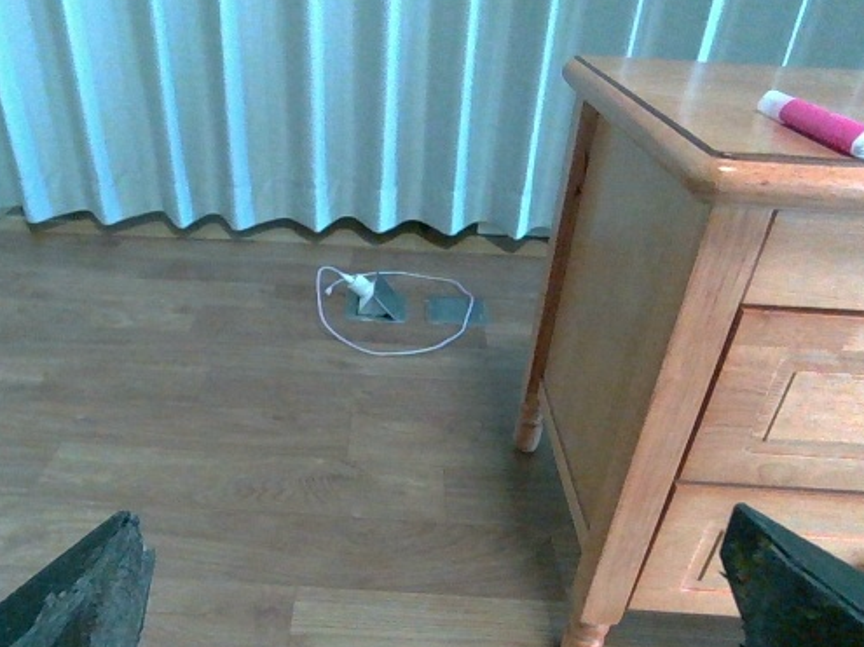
the drawer at (822, 260) lateral offset from jaws (inches; count left as positive): -11
remaining end effector advance to the drawer at (822, 260) (inches): 13
